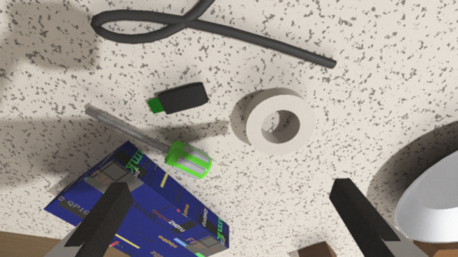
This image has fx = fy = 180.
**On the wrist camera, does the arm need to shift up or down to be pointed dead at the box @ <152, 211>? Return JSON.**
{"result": "down"}

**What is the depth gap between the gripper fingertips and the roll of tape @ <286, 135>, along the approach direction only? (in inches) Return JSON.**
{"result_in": 3.0}

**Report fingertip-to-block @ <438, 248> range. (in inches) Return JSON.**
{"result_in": 12.7}

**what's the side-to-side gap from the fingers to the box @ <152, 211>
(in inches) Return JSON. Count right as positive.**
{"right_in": -3.1}

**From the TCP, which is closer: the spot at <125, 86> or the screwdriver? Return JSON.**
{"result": "screwdriver"}

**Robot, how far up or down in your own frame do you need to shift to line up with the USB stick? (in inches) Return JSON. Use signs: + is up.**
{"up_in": 0.9}

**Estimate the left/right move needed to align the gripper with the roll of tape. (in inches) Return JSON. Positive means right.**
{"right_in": 2.0}

